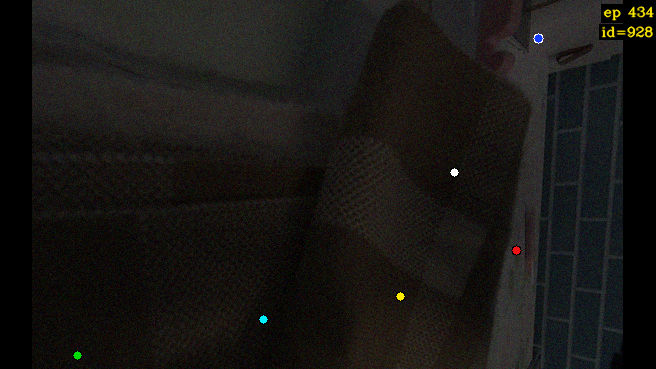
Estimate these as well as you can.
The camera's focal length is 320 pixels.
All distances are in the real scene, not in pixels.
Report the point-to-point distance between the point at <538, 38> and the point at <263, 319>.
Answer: 0.475 m.
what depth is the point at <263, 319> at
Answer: 0.105 m.
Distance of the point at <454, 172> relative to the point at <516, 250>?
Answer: 0.436 m.
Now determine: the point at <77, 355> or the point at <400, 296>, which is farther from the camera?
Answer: The point at <400, 296>.
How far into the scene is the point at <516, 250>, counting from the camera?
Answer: 0.500 m.
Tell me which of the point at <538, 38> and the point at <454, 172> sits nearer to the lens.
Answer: The point at <454, 172>.
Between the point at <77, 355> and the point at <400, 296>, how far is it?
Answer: 0.104 m.
